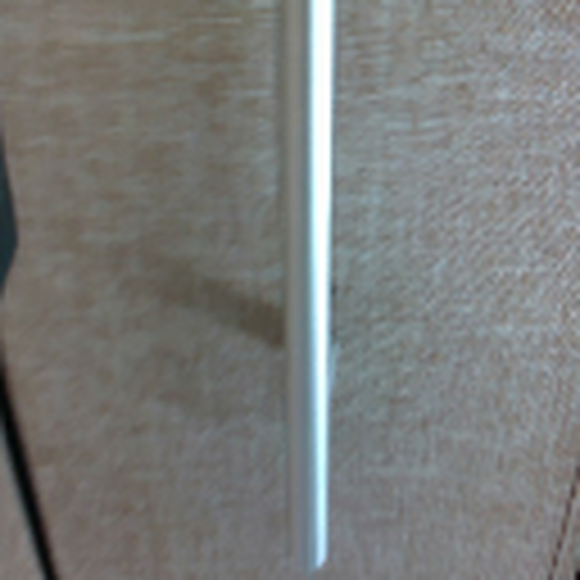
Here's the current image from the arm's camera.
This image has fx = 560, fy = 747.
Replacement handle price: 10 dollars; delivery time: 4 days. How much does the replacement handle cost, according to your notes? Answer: The replacement handle costs 10 dollars.
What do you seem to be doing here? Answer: Possibly reaching for a handle
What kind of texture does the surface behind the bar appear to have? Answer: A woven, fabric-like texture
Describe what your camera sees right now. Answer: A shiny, silvery bar runs from the top of the view almost to the bottom, in front of a brownish-grey surface. A shadow falls on the surface to the left of the bar. Dark shapes show at the left edge, and the picture is rather blurry.
Tell me how far into the scene the point at (120, 464) sits, measured from the camera. (in m) Answer: 0.199 metres
